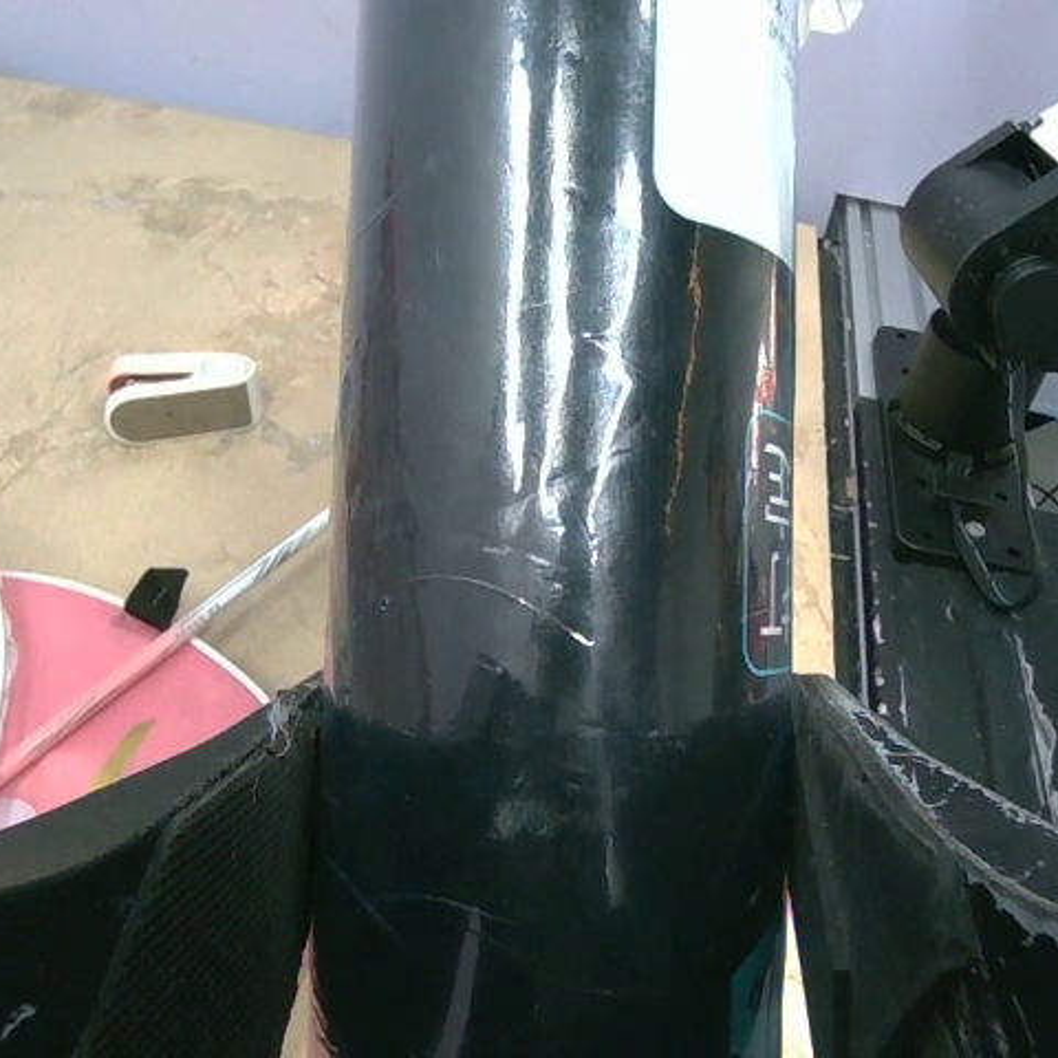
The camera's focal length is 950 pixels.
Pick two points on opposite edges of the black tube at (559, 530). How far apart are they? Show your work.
Real span ≈ 5.6 cm
Edges: (335, 525), (789, 536)
Span in the image = √((789 − 335)² + (536 − 525)²) = 454 px
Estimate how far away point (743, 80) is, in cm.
11.7
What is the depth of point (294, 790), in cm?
11.9
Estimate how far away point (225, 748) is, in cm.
11.1
